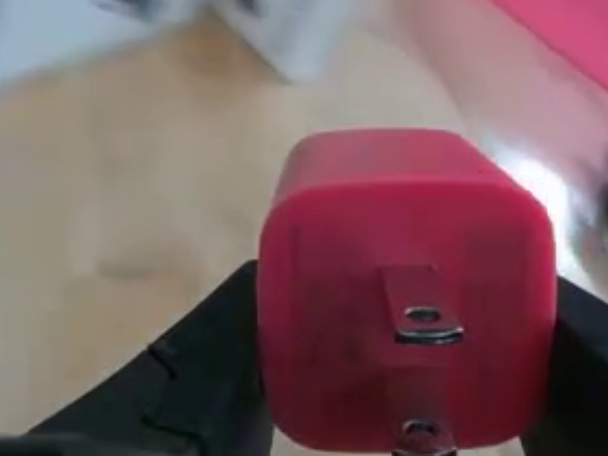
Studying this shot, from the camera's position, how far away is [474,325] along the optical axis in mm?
85

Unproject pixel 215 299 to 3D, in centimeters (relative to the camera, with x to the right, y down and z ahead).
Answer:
(-1.1, 0.9, 9.1)

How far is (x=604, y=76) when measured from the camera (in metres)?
0.41

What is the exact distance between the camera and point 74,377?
200 mm

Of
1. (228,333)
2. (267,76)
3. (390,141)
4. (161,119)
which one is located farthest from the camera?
(267,76)

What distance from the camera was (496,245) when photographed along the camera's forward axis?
83 mm

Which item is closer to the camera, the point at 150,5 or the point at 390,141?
the point at 390,141

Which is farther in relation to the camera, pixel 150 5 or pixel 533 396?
pixel 150 5

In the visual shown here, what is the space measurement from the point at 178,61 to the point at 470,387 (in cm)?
22.9

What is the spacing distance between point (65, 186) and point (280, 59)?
11.2cm

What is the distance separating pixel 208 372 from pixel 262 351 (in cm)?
1.3

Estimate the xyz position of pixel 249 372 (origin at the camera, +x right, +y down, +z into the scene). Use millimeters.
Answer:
(-6, 16, 79)

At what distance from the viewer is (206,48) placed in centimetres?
29.7

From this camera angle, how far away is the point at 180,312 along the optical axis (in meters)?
0.22

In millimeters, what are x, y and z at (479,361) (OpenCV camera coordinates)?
(21, 16, 86)

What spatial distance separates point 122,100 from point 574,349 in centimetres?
21.8

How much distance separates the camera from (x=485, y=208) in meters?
0.08

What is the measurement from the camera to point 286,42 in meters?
0.29

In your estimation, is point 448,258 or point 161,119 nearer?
point 448,258

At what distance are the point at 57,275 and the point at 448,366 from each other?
157mm

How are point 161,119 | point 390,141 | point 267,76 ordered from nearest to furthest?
point 390,141, point 161,119, point 267,76

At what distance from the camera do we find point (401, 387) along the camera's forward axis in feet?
0.28
